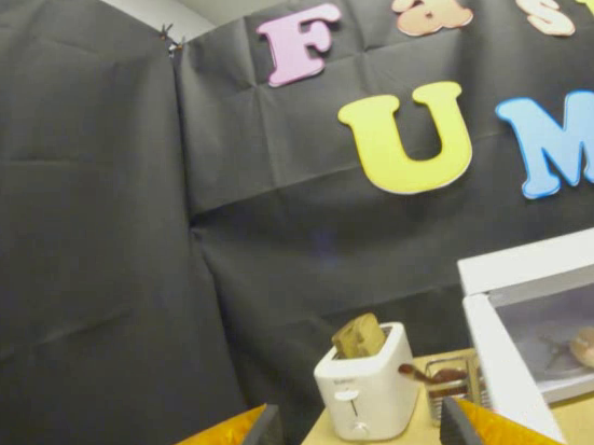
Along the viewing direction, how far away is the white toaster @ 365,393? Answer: The estimated depth of the white toaster @ 365,393 from the camera is 453 millimeters.
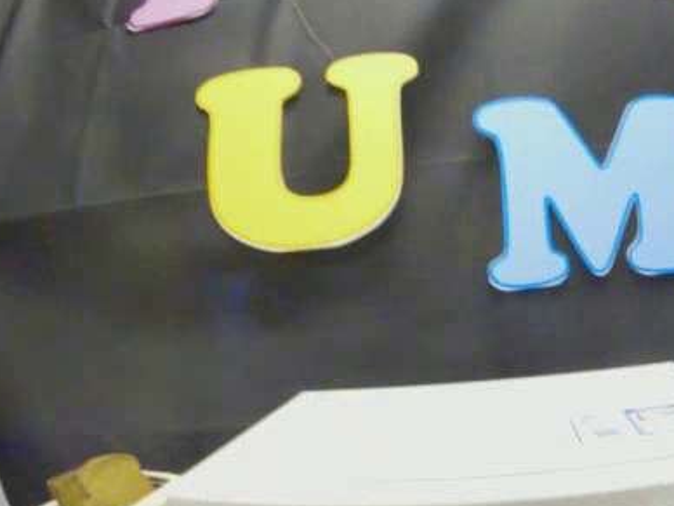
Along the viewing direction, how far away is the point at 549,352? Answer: The estimated depth of the point at 549,352 from the camera is 726 millimeters.
